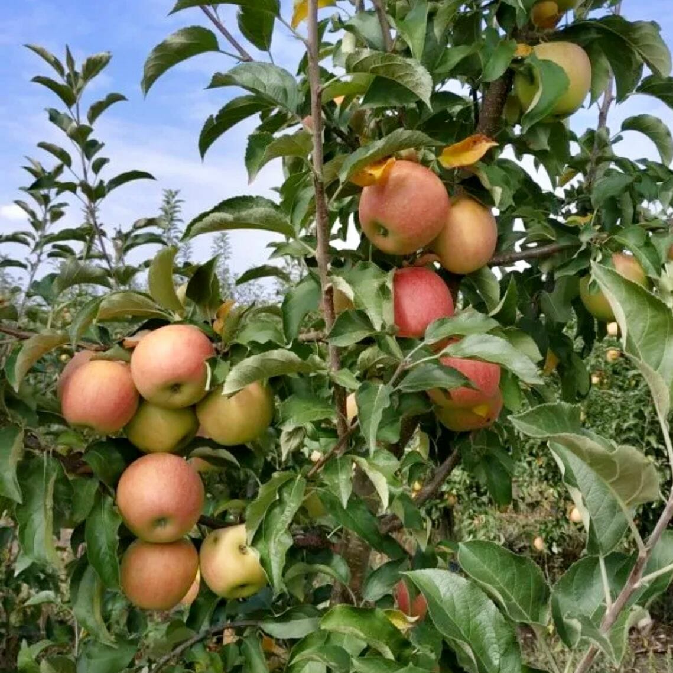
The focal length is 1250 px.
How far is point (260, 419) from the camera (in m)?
1.125
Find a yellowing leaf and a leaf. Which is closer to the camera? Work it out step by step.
Yellowing leaf: pixel (466, 151), depth: about 109.8 cm
Leaf: pixel (593, 452), depth: about 78.2 cm
Depths: 78.2 < 109.8
Closer: leaf
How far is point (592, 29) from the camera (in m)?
1.217
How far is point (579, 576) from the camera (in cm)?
88.5
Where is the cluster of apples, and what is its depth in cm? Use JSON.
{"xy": [163, 473], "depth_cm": 110.5}
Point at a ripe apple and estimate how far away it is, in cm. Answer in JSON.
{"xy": [405, 209], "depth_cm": 106.2}
